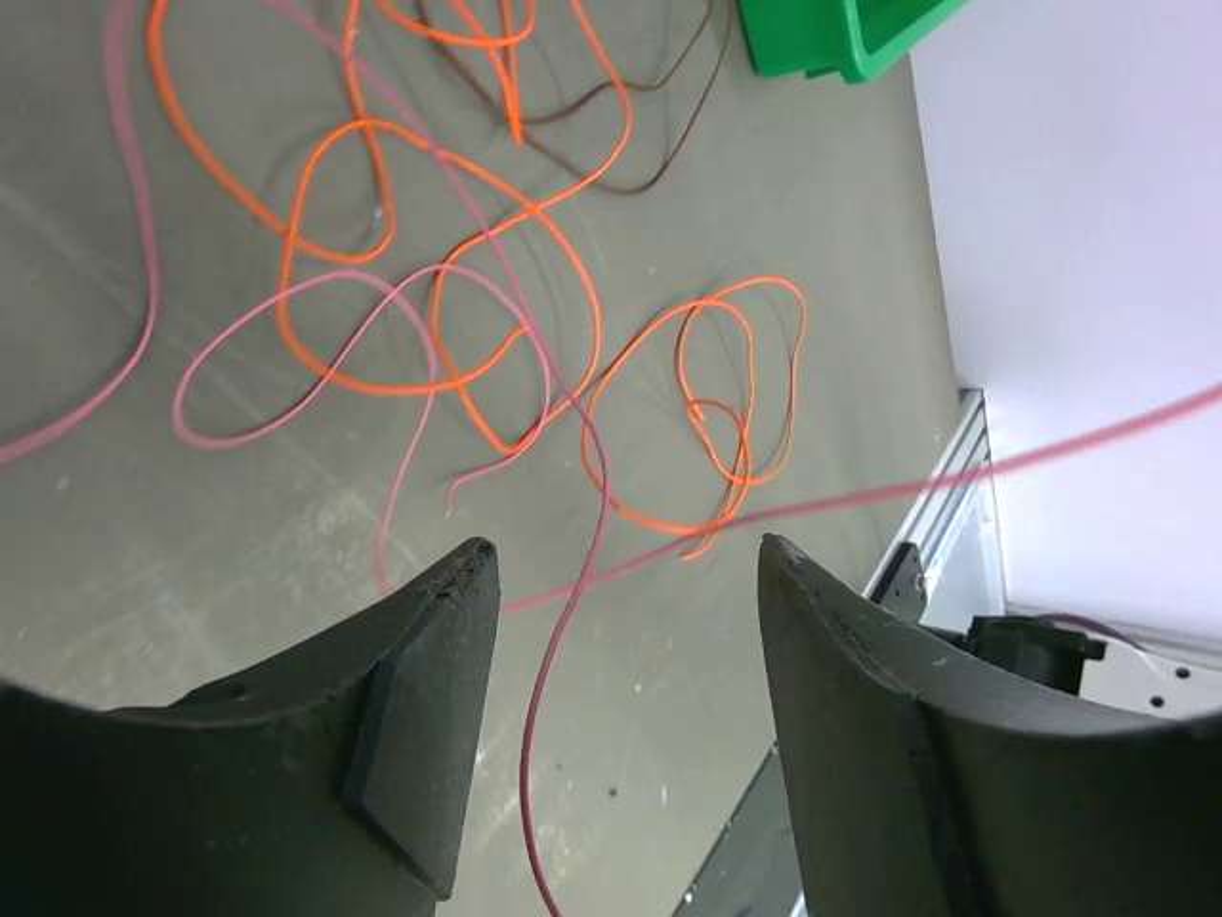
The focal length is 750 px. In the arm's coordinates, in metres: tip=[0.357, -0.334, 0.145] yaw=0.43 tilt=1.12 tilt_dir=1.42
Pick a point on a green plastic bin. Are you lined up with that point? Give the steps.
Green plastic bin: at (854, 39)
Where the gripper would land if lowered straight down: (326, 516)
Error right in the image ≈ 0.224 m
Error up in the image ≈ 0.212 m
Image right, in the arm's axes = (cos(yaw), sin(yaw)) = (cos(0.43), sin(0.43)) = (0.909, 0.417)
Image up, in the arm's axes = (-sin(yaw), cos(yaw)) = (-0.417, 0.909)
Move = error right × image right + error up × image up = 0.224 × (0.909, 0.417) + 0.212 × (-0.417, 0.909) = (0.115, 0.286) m
Goal = tip + move = (0.357, -0.334) + (0.115, 0.286) = (0.472, -0.048) m
Length of the move = √(0.115² + 0.286²) = 0.308 m
Lined up (within 0.02 m)? 0.308 ≥ 0.02, so no
